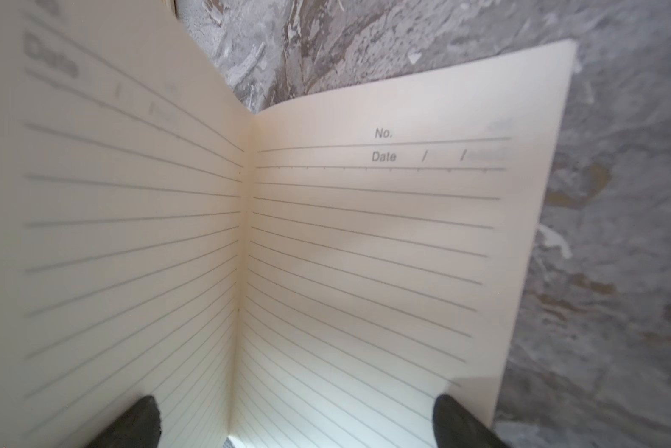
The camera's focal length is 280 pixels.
wrist-cam fingertip alignment to the lined pages at (349, 264): 20 mm to the right, 28 mm up.
depth to the lined pages at (349, 264): 124 mm.
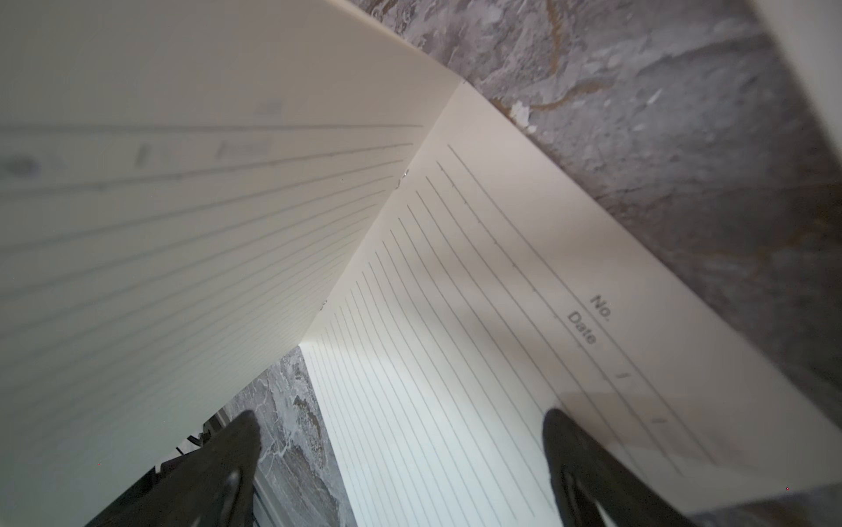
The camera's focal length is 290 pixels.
wrist-cam fingertip alignment to the flat lined page at (455, 319): 20 mm to the right, 10 mm up.
depth to the flat lined page at (455, 319): 126 mm.
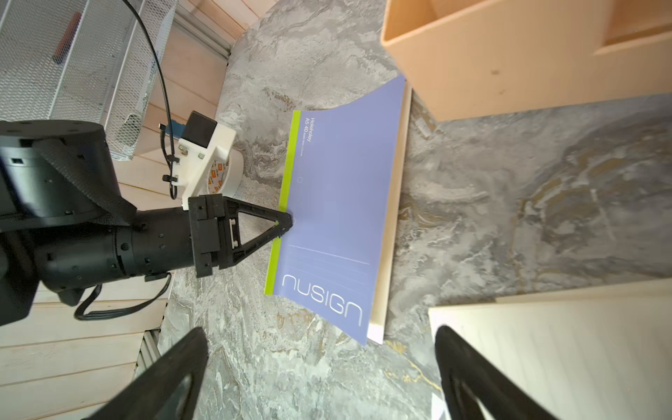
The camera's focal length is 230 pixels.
depth to the notebook: 241 mm.
